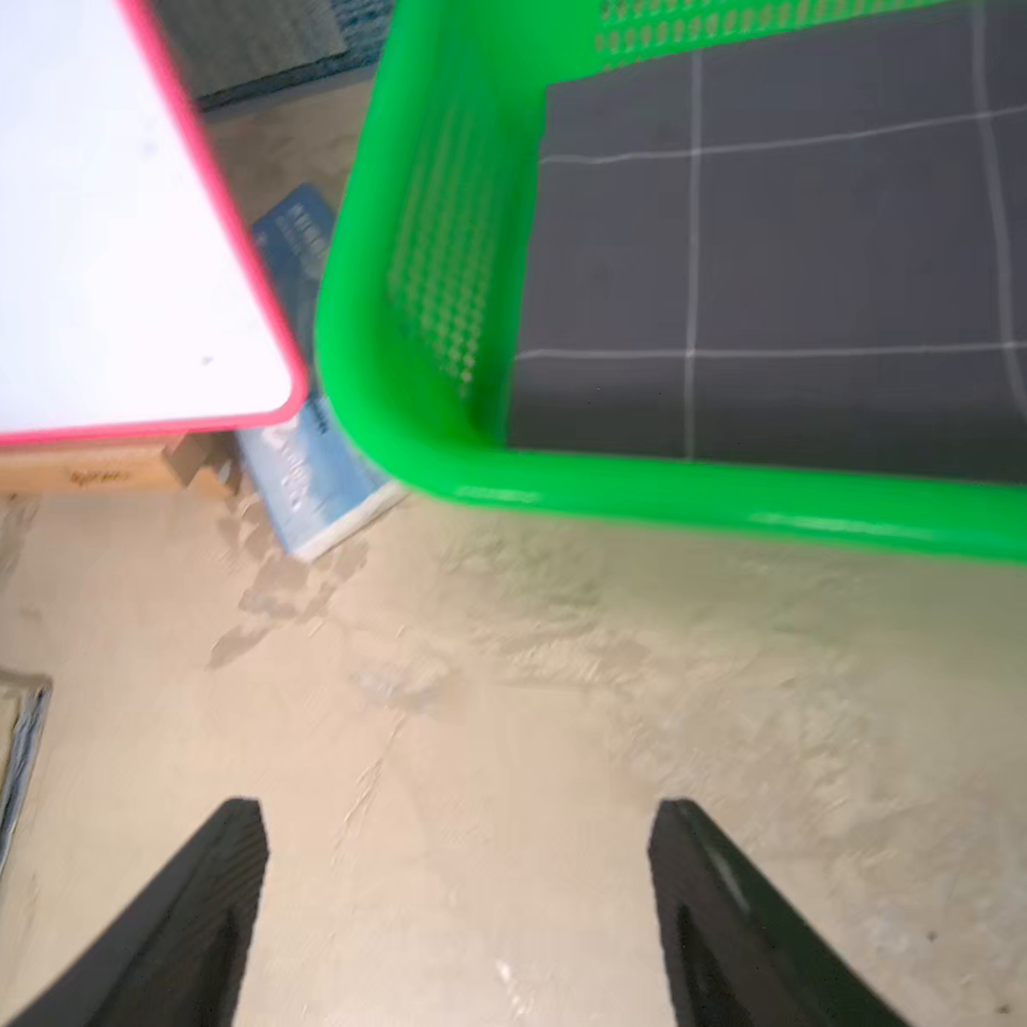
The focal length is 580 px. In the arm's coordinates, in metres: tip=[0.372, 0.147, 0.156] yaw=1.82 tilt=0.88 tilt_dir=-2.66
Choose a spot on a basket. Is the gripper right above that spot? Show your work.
Basket: at (424, 283)
Going straight down, the gripper lands at: (557, 794)
Gap right in the image ≈ -0.032 m
Gap up in the image ≈ 0.170 m
Image right, in the arm's axes = (cos(yaw), sin(yaw)) = (cos(1.82), sin(1.82)) = (-0.247, 0.969)
Image up, in the arm's axes = (-sin(yaw), cos(yaw)) = (-0.969, -0.247)
Move = gap right × image right + gap up × image up = -0.032 × (-0.247, 0.969) + 0.170 × (-0.969, -0.247) = (-0.157, -0.073) m
Goal = tip + move = (0.372, 0.147) + (-0.157, -0.073) = (0.215, 0.074) m
Length of the move = √((-0.157)² + (-0.073)²) = 0.173 m
Lined up (within 0.02 m)? 0.173 ≥ 0.02, so no
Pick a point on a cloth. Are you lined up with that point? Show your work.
Cloth: at (914, 240)
Going straight down, the gripper lands at: (557, 794)
Gap right in the image ≈ 0.148 m
Gap up in the image ≈ 0.182 m
Image right, in the arm's axes = (cos(yaw), sin(yaw)) = (cos(1.82), sin(1.82)) = (-0.247, 0.969)
Image up, in the arm's axes = (-sin(yaw), cos(yaw)) = (-0.969, -0.247)
Move = gap right × image right + gap up × image up = 0.148 × (-0.247, 0.969) + 0.182 × (-0.969, -0.247) = (-0.213, 0.098) m
Goal = tip + move = (0.372, 0.147) + (-0.213, 0.098) = (0.159, 0.245) m
Length of the move = √((-0.213)² + 0.098²) = 0.234 m
Lined up (within 0.02 m)? 0.234 ≥ 0.02, so no
